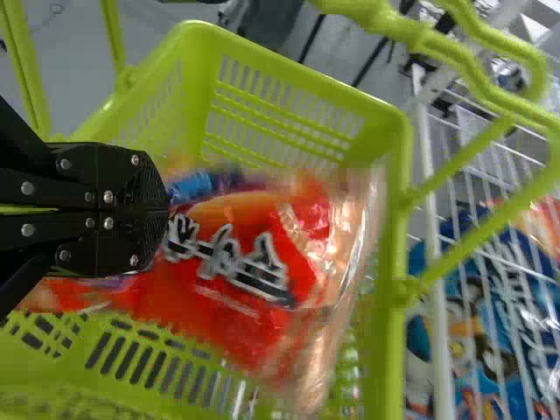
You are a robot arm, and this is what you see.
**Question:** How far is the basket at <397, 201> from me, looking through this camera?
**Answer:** 275 millimetres

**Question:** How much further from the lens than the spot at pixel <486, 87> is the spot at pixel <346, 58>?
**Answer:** 1978 millimetres

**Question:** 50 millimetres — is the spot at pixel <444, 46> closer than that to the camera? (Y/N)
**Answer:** N

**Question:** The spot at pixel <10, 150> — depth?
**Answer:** 97 millimetres

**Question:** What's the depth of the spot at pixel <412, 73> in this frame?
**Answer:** 2330 millimetres

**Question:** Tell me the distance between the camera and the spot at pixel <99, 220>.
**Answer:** 125 millimetres

